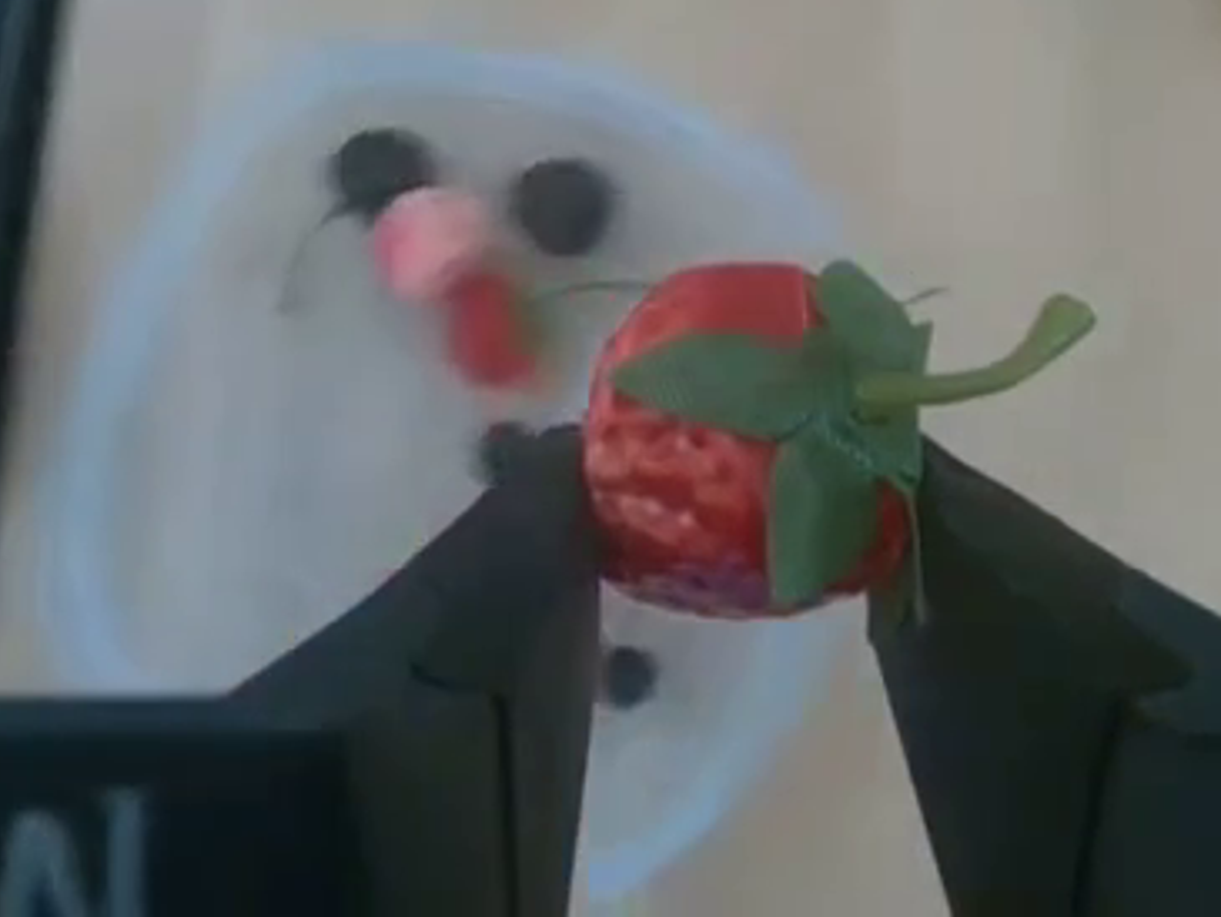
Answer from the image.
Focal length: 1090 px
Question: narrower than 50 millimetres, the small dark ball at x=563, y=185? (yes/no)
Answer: yes

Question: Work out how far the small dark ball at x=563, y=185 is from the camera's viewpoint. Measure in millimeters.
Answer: 252

